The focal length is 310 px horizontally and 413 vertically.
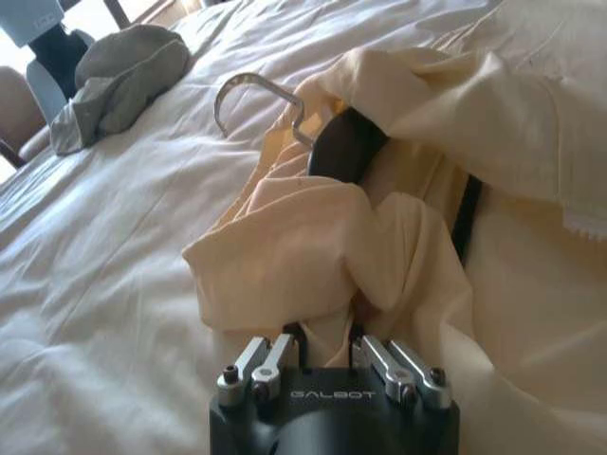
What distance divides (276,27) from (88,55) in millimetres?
721

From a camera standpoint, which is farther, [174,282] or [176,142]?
[176,142]

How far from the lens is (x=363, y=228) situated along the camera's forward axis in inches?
7.50

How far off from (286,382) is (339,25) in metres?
0.454

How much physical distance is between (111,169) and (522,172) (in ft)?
2.097

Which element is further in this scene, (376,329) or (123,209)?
(123,209)

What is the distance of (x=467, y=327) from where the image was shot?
165 mm

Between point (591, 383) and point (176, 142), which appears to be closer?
point (591, 383)

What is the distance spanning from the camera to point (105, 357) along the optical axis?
0.975 feet

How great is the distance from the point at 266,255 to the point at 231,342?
0.069 metres

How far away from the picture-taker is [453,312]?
0.552 feet

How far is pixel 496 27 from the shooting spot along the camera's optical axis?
0.999 ft

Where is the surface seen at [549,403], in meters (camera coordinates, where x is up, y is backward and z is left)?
(-0.057, -0.136, -0.107)

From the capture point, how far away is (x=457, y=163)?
0.678 feet

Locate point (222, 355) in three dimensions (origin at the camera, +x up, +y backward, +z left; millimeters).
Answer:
(-70, -234, 64)

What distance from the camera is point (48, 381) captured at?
30.8 centimetres

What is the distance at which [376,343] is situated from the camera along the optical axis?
155mm
